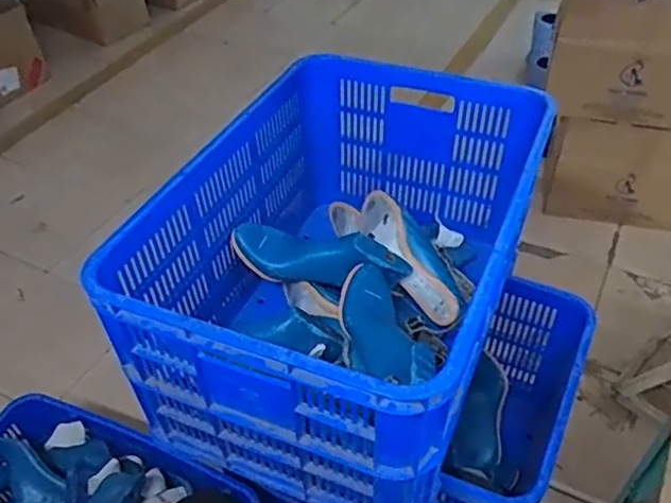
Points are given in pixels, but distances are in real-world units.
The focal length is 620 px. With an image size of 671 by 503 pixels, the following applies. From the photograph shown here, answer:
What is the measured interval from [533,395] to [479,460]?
185 mm

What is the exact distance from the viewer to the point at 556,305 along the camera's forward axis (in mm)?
1118

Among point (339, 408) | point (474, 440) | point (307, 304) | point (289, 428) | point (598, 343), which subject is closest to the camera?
point (339, 408)

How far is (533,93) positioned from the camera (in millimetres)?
971

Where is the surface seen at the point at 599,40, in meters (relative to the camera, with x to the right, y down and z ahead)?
(0.726, -0.579, 1.728)

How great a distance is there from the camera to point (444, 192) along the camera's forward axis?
111.4cm

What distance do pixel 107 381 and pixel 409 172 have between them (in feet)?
4.47

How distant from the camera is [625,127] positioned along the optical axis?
1905 millimetres

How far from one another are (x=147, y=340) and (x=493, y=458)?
0.69 meters

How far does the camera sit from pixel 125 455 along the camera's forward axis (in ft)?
4.38

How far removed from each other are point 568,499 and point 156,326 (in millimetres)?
1260

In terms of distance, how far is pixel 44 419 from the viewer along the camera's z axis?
1.33 metres

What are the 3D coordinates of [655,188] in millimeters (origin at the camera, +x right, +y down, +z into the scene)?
(1044, -205, 2029)

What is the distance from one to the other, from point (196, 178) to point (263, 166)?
191 millimetres

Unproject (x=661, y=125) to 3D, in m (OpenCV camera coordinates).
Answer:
(0.976, -0.375, 1.868)

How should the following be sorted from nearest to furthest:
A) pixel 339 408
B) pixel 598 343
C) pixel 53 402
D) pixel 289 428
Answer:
pixel 339 408, pixel 289 428, pixel 53 402, pixel 598 343

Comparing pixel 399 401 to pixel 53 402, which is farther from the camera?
pixel 53 402

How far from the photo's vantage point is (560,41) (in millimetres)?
1777

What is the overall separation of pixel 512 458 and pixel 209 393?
2.084 feet

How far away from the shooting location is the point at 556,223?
2.18 metres

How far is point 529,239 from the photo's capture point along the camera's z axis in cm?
213.5

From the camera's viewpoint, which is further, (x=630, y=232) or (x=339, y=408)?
(x=630, y=232)

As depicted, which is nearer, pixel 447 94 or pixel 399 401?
pixel 399 401
